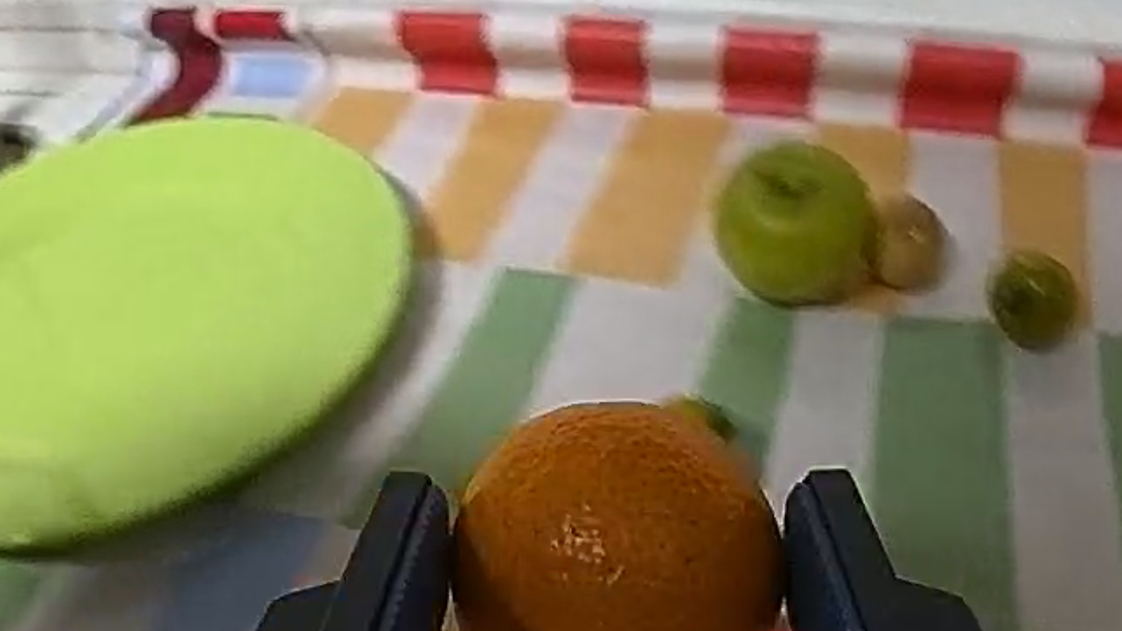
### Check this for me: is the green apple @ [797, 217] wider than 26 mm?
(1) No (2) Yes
2

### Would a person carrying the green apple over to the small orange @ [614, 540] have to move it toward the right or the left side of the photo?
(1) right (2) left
2

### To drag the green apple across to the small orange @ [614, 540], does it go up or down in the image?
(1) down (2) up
1

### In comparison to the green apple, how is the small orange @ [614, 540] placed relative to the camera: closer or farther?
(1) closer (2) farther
1

